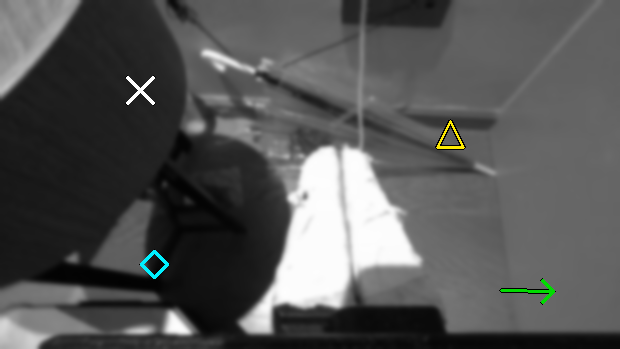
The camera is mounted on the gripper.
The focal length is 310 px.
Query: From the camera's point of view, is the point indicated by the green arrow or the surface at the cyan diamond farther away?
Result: The surface at the cyan diamond
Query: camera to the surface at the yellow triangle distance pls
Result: Around 81.7 centimetres
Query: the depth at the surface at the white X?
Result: Around 26.2 centimetres
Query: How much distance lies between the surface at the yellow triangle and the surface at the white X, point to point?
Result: Around 75.9 centimetres
